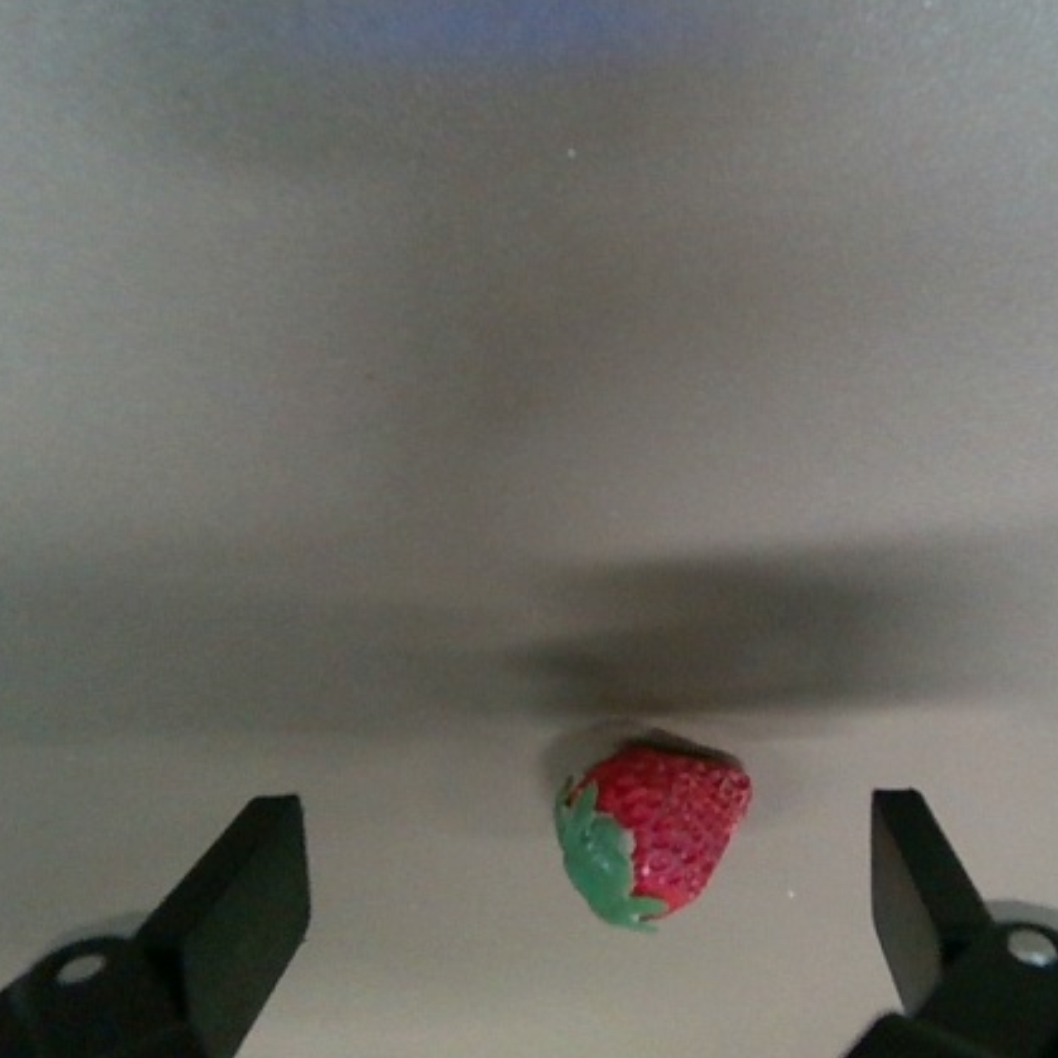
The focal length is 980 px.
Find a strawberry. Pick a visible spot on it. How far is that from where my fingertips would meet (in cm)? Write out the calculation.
Where the fingertips would meet: at (590, 814), depth ≈ 16.4 cm
Strawberry: at (645, 821), depth ≈ 17.1 cm
Ahead = object depth - fingertip depth = 17.1 - 16.4 = 0.7 cm
Right of the fingertips ≈ 0.9 cm
Down from the fingertips ≈ 0.4 cm
Distance = √(ahead² + right² + down²) = √(0.7² + 0.9² + 0.4²) = 1.2 cm
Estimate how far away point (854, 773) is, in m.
0.194
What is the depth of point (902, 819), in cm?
13.7
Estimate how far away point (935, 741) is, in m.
0.189
